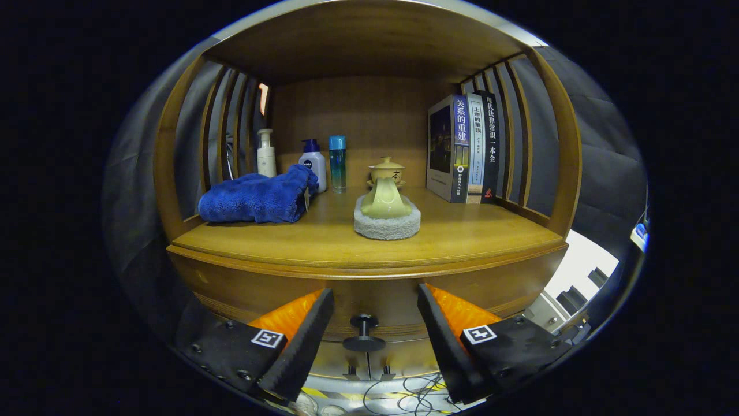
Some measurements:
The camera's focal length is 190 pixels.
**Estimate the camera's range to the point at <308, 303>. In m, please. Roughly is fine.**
0.11 metres

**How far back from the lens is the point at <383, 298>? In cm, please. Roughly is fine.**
14 centimetres

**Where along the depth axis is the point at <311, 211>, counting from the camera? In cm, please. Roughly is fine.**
28 centimetres

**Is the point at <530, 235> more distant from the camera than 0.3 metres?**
Nope

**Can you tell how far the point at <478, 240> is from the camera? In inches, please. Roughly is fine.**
7 inches

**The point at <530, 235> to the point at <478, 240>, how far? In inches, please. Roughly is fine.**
3 inches

